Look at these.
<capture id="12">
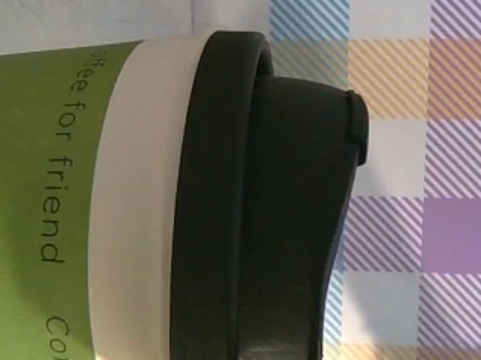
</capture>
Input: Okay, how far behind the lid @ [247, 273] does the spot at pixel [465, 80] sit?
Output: approximately 56.0cm
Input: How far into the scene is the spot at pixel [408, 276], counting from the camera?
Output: approximately 68.3cm
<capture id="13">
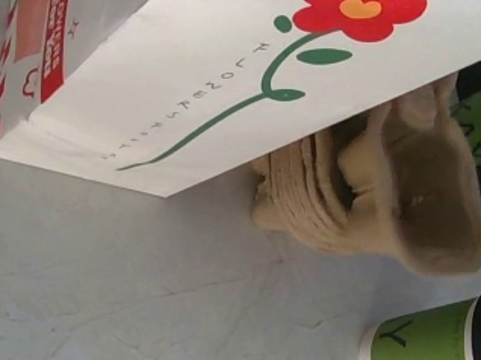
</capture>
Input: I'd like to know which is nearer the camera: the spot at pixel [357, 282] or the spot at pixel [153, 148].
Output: the spot at pixel [153, 148]
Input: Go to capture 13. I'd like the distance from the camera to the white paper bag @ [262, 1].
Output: approximately 18.7cm
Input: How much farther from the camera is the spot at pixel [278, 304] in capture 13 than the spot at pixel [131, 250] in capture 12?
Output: 31.8cm
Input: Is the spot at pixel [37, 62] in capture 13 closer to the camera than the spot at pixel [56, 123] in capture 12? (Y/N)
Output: N
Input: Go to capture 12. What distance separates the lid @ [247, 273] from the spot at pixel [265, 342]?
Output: approximately 1.1cm
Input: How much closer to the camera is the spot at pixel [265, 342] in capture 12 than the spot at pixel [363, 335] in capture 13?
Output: 36.5cm
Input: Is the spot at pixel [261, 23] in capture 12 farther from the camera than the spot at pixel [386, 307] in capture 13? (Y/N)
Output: Y
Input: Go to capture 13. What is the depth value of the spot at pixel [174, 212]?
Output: approximately 37.2cm
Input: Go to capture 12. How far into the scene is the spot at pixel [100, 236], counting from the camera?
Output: approximately 9.2cm
